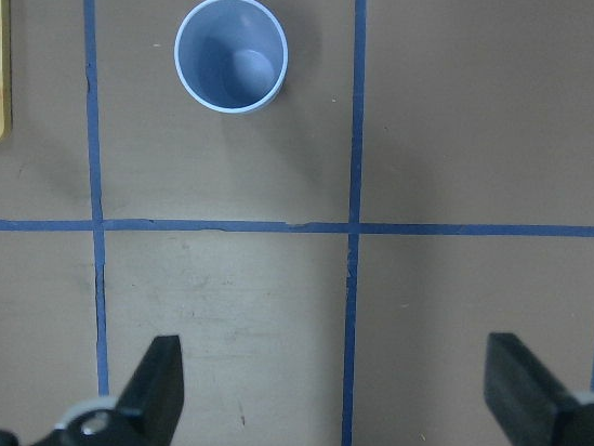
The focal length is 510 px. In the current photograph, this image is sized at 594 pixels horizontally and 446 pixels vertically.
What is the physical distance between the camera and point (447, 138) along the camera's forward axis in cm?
45.5

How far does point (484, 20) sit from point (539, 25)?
4.9 centimetres

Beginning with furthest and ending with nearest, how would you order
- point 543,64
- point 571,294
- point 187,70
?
point 571,294 → point 543,64 → point 187,70

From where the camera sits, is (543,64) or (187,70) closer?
(187,70)

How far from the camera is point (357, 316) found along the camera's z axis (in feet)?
1.57

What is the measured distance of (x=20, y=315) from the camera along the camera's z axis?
0.48 metres

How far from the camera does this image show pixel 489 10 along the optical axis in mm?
439

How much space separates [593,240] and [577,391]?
0.486 ft

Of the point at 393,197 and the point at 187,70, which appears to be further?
the point at 393,197

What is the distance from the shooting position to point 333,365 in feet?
1.60

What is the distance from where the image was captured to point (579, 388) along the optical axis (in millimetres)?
488

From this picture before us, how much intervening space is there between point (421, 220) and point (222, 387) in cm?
24.8

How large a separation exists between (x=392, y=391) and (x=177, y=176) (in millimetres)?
288

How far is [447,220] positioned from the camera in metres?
0.47

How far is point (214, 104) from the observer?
0.37 metres

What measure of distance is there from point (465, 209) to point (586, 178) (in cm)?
11.3

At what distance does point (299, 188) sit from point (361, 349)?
6.48 inches

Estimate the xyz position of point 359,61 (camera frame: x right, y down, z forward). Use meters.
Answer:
(0.055, -0.143, 0.447)

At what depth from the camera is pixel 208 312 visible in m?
0.48

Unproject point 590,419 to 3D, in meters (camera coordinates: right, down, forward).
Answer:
(0.057, 0.039, 0.099)

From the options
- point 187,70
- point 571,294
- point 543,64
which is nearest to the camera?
point 187,70

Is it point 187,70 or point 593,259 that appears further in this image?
point 593,259

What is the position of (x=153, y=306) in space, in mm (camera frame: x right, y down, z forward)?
(-137, 80, 481)
